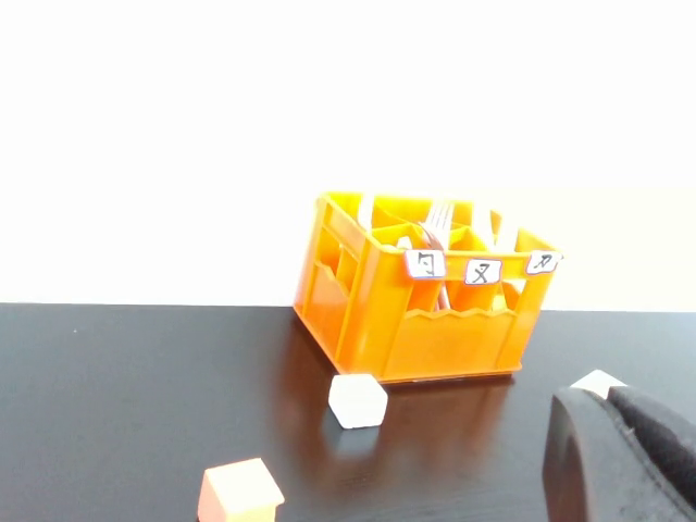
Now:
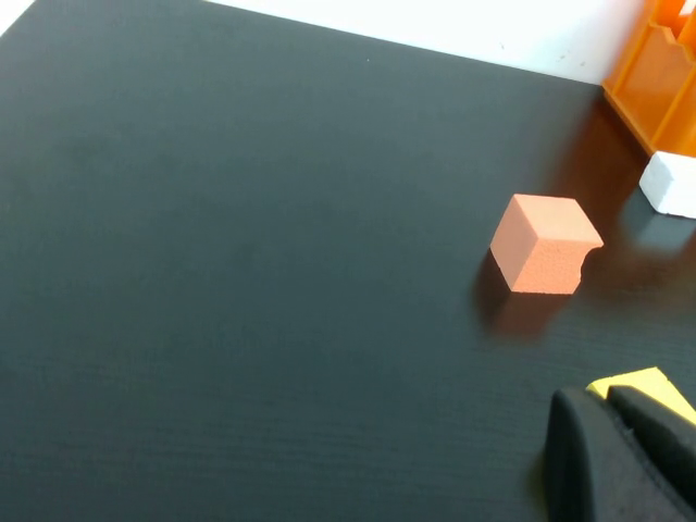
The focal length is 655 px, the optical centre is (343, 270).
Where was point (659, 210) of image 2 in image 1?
[346, 427]
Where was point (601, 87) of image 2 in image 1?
[294, 309]
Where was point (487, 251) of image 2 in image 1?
[197, 518]
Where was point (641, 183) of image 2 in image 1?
[329, 402]
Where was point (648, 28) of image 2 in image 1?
[315, 267]
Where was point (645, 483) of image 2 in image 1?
on the gripper
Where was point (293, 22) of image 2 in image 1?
out of view
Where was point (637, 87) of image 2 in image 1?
[318, 312]
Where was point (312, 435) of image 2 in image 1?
out of view
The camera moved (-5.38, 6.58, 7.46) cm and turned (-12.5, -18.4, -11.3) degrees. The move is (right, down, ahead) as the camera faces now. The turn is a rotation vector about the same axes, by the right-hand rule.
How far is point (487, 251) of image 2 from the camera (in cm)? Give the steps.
In image 1: (197, 518)
Lens distortion: small
Corrected for the turn = (197, 518) rotated by (12.5, 18.4, 11.3) degrees = (383, 350)
Parallax in x = 383 - 487 = -104 px
Pixels from centre = 383 - 343 = 40 px
Depth = (focal length * move right - pixels from centre * move ahead) / parallax = (655 * (-5.38) - 40 * 7.46) / (-104) = (-3523.9 - 298.4) / (-104) = -3822.3 / (-104) = 36.8 cm
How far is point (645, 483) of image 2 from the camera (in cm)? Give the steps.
In image 1: it moves with the camera, so can't triangulate
Depth by eye: about 8.0 cm
